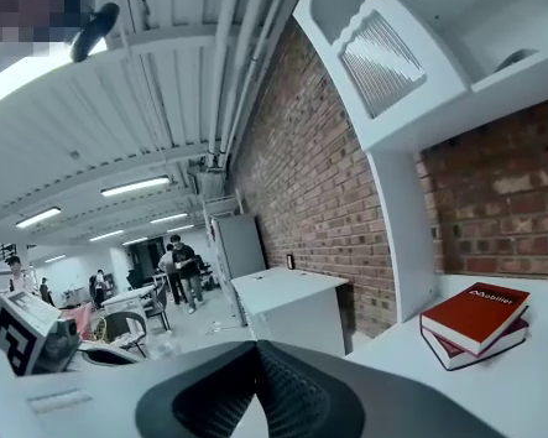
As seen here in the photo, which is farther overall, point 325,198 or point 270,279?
point 270,279

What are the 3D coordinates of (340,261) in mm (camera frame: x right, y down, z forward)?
(416, 255, 1106)

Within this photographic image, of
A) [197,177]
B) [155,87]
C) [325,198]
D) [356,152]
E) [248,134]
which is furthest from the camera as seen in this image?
[197,177]

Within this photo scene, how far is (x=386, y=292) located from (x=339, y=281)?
28.2 cm

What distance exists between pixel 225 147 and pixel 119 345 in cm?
264.4

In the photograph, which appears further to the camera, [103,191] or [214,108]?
[103,191]

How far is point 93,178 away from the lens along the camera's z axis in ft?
7.160

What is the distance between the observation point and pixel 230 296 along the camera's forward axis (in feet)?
7.404

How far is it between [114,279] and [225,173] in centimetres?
317.8

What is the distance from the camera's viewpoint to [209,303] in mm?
3220

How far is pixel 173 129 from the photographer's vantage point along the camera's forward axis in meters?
2.293

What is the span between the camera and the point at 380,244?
0.825 metres

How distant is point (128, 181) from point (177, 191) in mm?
971

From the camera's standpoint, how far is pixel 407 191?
51.2 cm

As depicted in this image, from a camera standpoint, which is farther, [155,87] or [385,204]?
[155,87]

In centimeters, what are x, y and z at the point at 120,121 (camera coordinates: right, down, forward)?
(-176.5, -123.2, 173.2)

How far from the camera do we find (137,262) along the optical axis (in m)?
3.196

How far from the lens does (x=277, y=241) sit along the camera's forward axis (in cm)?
199.5

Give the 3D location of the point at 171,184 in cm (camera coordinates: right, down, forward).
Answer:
(-175.4, -63.4, 297.5)

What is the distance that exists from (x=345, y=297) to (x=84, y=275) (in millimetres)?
4749

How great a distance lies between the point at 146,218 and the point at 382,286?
13.211 feet

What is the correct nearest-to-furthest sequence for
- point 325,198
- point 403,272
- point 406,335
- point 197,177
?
1. point 406,335
2. point 403,272
3. point 325,198
4. point 197,177

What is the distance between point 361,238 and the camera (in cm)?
93.2
